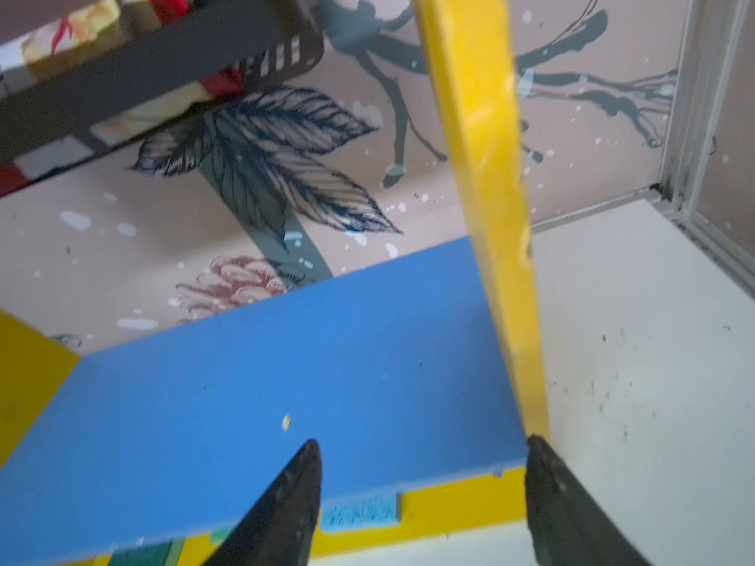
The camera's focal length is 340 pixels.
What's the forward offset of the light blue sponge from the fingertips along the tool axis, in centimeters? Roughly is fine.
12
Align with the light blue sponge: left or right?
left
